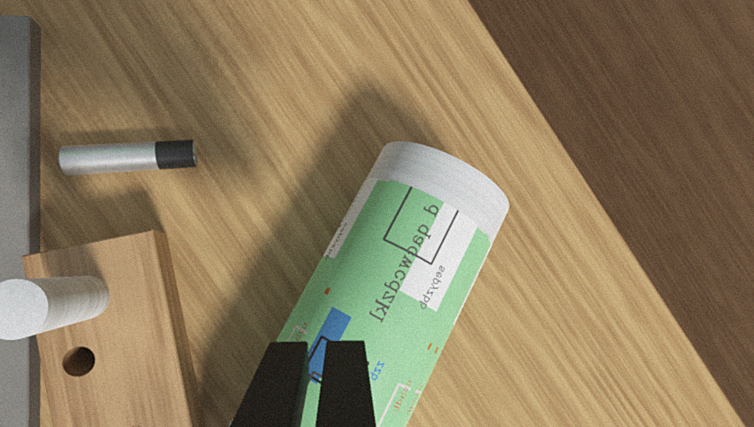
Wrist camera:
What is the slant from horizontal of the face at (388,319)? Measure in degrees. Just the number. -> 6
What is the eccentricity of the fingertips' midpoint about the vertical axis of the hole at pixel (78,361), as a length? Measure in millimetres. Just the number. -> 69
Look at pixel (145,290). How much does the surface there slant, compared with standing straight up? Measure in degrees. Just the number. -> 90
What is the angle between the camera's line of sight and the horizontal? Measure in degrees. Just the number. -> 76
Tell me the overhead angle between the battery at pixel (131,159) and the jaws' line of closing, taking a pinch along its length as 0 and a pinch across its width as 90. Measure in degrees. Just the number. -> 6
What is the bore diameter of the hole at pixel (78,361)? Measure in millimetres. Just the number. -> 9
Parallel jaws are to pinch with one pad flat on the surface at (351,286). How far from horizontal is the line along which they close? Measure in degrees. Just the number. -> 52
